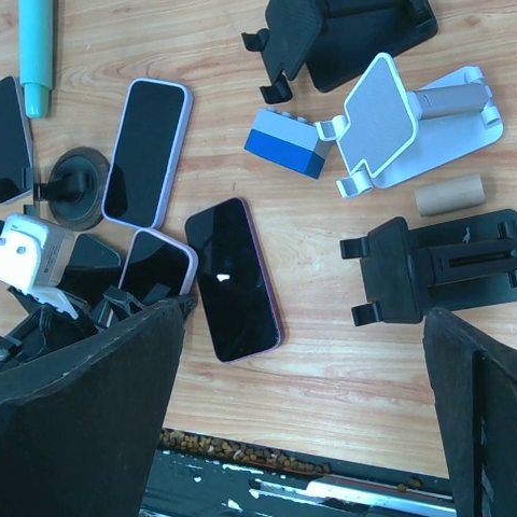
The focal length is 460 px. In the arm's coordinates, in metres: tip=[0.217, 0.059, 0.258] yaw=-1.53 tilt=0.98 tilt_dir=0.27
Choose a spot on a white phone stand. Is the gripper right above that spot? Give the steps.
White phone stand: at (405, 131)
Where the gripper would land: (397, 298)
Gap right in the image ≈ 0.009 m
Gap up in the image ≈ 0.107 m
Image right, in the arm's axes = (cos(yaw), sin(yaw)) = (cos(-1.53), sin(-1.53)) = (0.041, -0.999)
Image up, in the arm's axes = (-sin(yaw), cos(yaw)) = (0.999, 0.041)
Move = gap right · image right + gap up · image up = 0.009 · (0.041, -0.999) + 0.107 · (0.999, 0.041) = (0.107, -0.005) m
New position = tip + move = (0.217, 0.059) + (0.107, -0.005) = (0.324, 0.054) m
Length of the move = √(0.107² + (-0.005)²) = 0.107 m
Lined up (within 0.02 m)? 0.107 ≥ 0.02, so no
